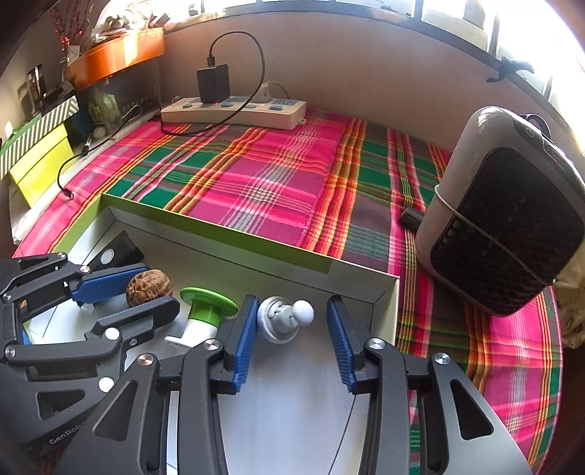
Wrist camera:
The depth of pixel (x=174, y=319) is 12.0 centimetres.
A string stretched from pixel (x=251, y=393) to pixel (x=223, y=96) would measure 39.1 centimetres.
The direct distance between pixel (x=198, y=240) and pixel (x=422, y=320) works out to 15.9 centimetres.
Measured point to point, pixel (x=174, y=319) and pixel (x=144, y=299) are 2.5 centimetres apart.
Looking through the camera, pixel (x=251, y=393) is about 9.9 centimetres away.
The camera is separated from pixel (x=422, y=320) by 12.7 centimetres.
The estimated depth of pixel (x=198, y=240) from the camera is 14.0 centimetres.
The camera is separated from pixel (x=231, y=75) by 33.6 centimetres.
